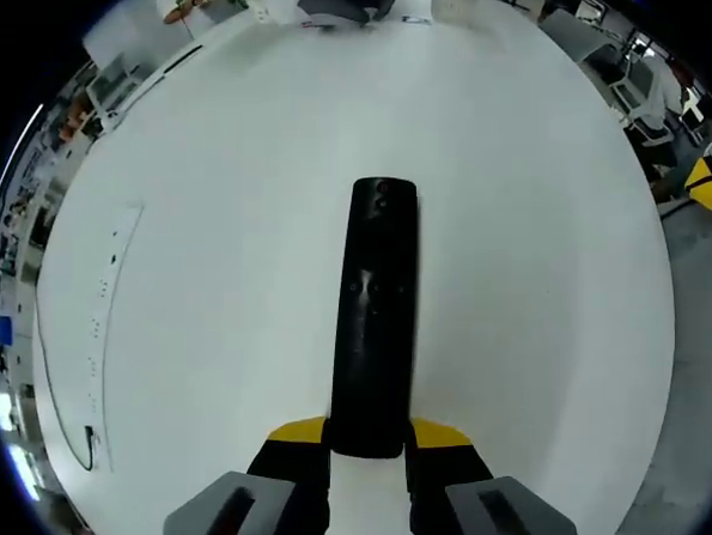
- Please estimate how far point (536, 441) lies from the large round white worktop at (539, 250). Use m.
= 0.128
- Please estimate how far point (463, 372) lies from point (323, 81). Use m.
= 0.280
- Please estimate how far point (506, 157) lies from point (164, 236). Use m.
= 0.288
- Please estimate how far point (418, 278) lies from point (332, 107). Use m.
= 0.167
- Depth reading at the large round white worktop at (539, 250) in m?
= 0.138
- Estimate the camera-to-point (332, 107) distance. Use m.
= 0.191
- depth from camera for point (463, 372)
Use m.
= 0.122
